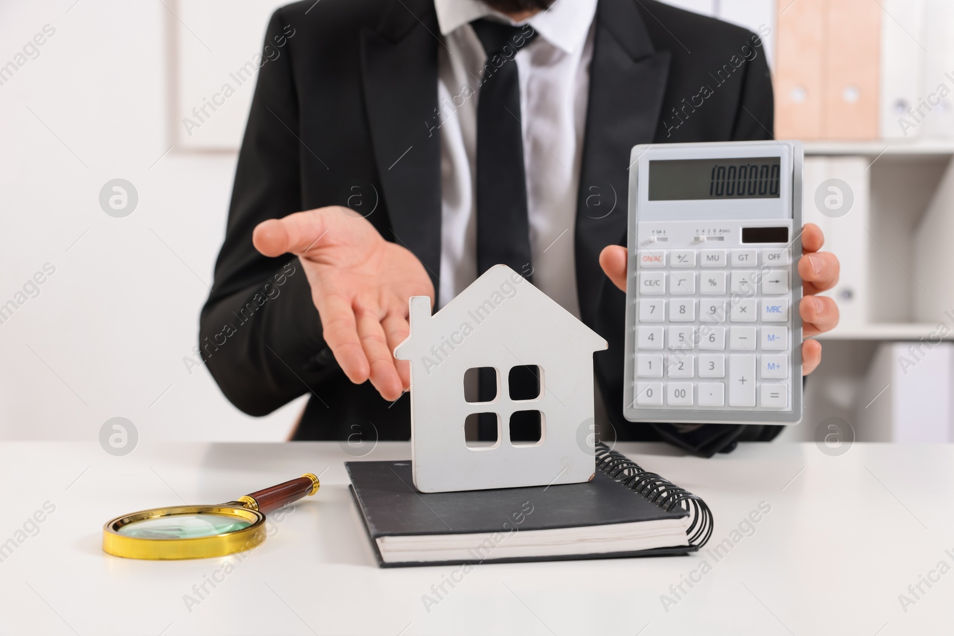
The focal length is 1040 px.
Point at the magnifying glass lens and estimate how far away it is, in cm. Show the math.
Pixel: (183, 526)
Edges: (117, 530), (251, 523)
Span in pixels = √((251 - 117)² + (530 - 523)²) = 134 px
True span ≈ 7.7 cm
Depth = focal length × true span / span in pixels = 1040 × 7.7 / 134 = 59.8 cm
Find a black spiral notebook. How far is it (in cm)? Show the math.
Pixel: (527, 518)
Edges: (362, 518), (711, 515)
Span in pixels = √((711 - 362)² + (518 - 515)²) = 349 px
True span ≈ 19.7 cm
Depth = focal length × true span / span in pixels = 1040 × 19.7 / 349 = 58.7 cm
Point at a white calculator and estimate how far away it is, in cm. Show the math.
Pixel: (715, 284)
Edges: (711, 421), (718, 143)
Span in pixels = √((718 - 711)² + (421 - 143)²) = 278 px
True span ≈ 20.3 cm
Depth = focal length × true span / span in pixels = 1040 × 20.3 / 278 = 75.9 cm
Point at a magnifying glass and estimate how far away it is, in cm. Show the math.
Pixel: (203, 524)
Edges: (103, 549), (317, 490)
Span in pixels = √((317 - 103)² + (549 - 490)²) = 222 px
True span ≈ 12.6 cm
Depth = focal length × true span / span in pixels = 1040 × 12.6 / 222 = 59.0 cm
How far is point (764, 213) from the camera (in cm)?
75.7
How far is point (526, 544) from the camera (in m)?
0.57
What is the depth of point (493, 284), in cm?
63.9
